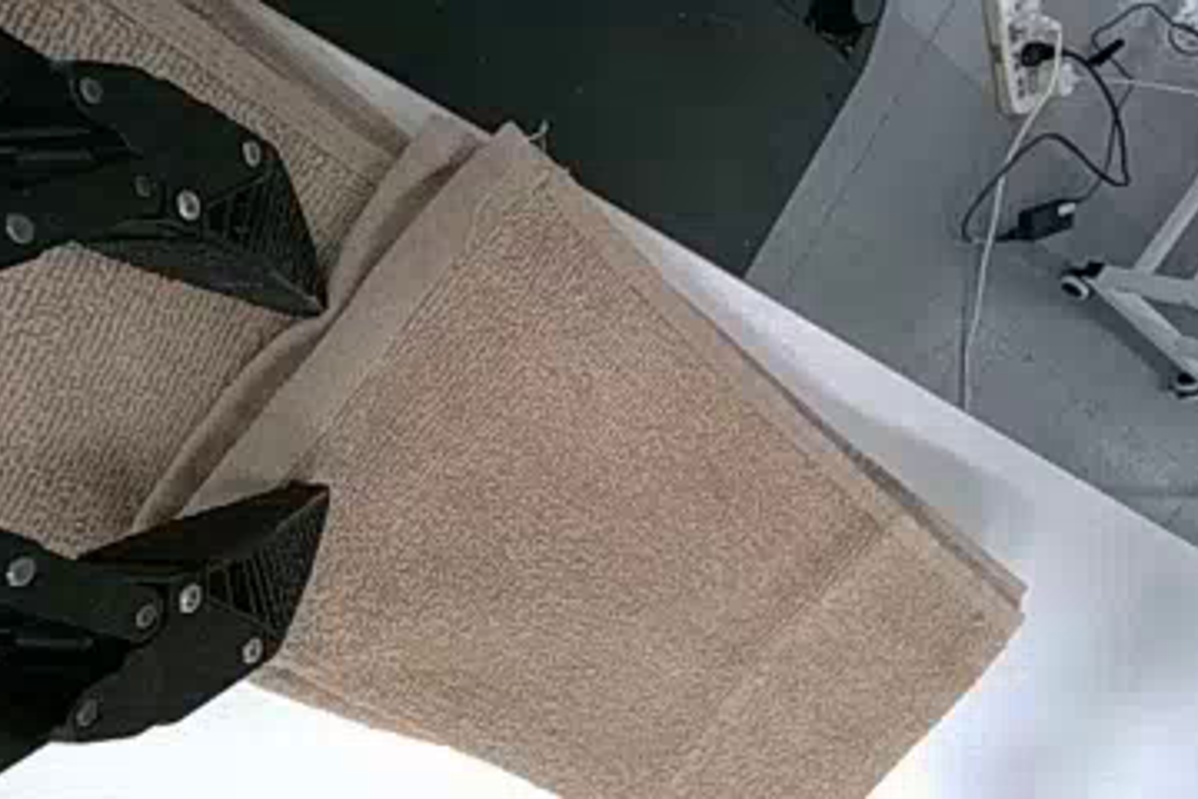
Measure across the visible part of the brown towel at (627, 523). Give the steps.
Actual size ≈ 16.2 cm
Edge pixels: (435, 737), (760, 376)
Size in the image = √((760 - 435)² + (737 - 376)²) = 486 px
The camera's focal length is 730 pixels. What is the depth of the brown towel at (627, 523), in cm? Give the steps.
Distance from the camera = focal length · actual size / size in the image = 730 · 16.2 / 486 = 24.3 cm
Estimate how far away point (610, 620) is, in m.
0.256
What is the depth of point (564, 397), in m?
0.224
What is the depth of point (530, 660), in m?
0.249
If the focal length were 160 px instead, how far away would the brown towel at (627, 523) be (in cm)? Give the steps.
Distance from the camera = focal length · actual size / size in the image = 160 · 16.2 / 486 = 5.3 cm
